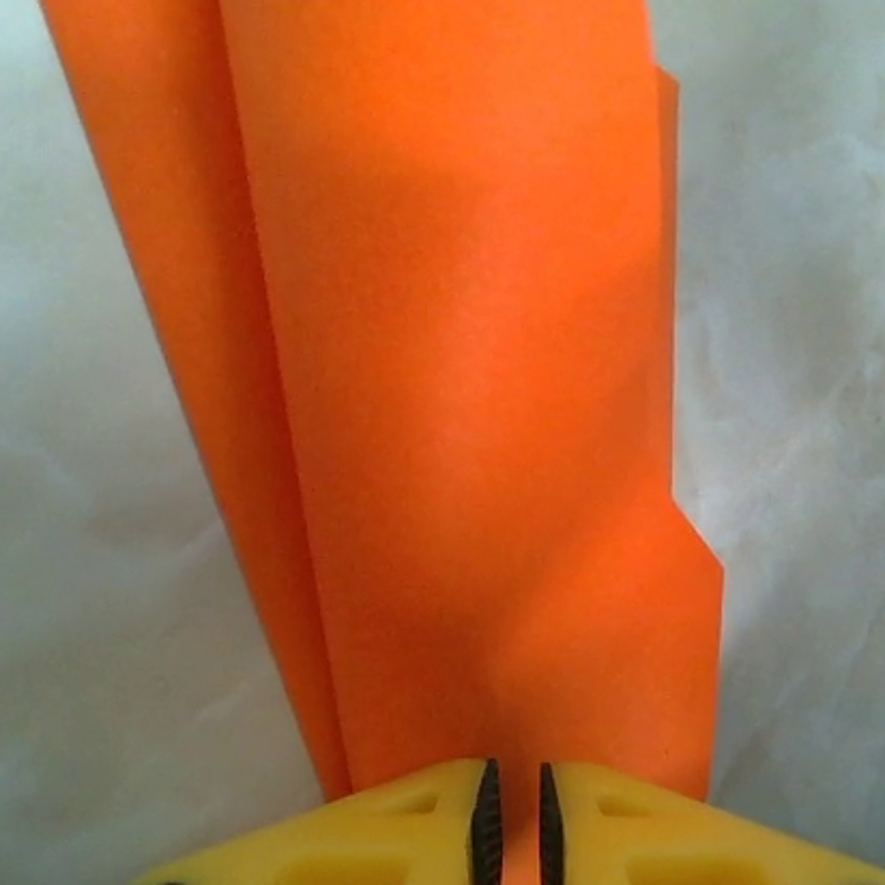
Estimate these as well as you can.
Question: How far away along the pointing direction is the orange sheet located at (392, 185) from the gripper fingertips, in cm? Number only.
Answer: 1.3

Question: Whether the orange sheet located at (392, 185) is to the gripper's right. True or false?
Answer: False.

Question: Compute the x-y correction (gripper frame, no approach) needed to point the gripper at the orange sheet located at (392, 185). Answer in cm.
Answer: left by 1.2 / up by 6.3

